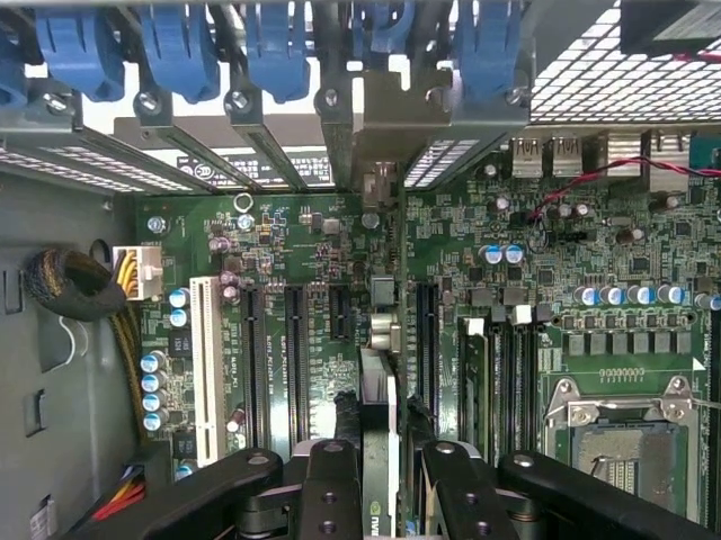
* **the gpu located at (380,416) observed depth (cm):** 13.9
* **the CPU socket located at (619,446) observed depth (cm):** 21.3
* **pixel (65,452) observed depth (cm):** 16.6
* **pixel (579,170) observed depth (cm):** 19.3
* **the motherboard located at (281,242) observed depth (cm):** 20.8
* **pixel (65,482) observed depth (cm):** 16.5
